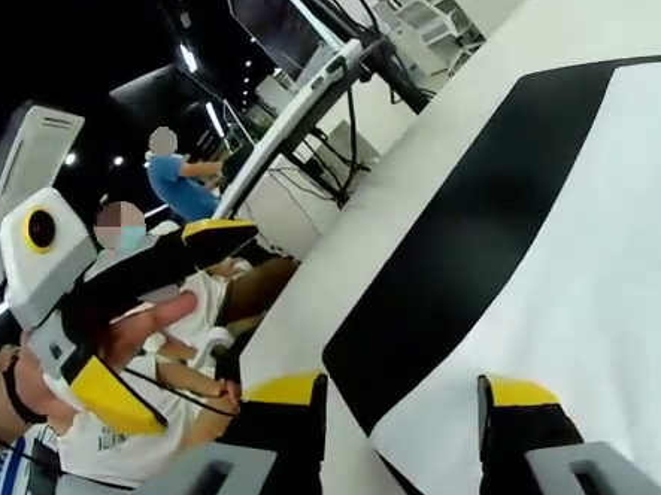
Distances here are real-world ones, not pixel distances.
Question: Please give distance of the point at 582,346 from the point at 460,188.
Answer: 15.2 centimeters

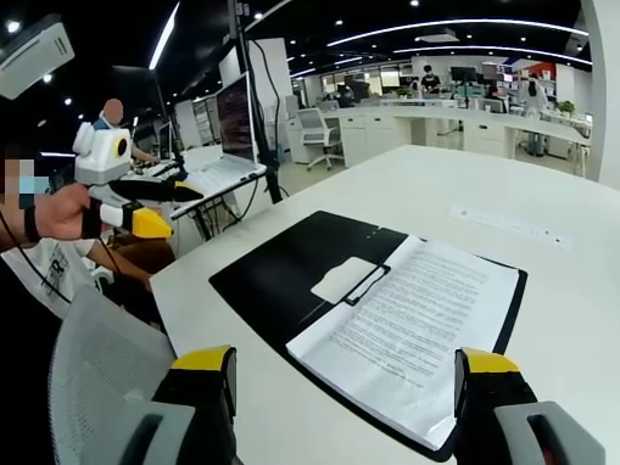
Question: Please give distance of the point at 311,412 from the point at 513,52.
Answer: 804.9 centimeters

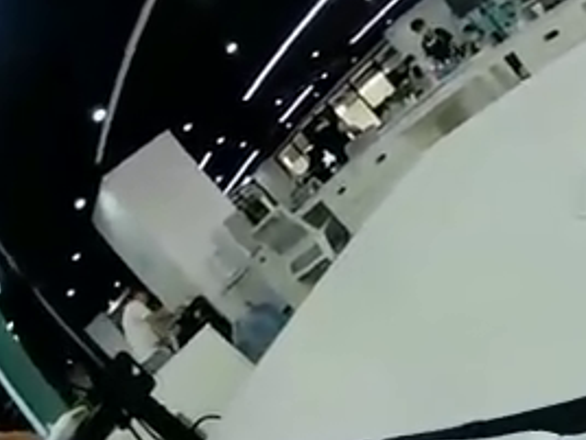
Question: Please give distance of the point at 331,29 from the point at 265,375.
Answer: 584.0 centimeters

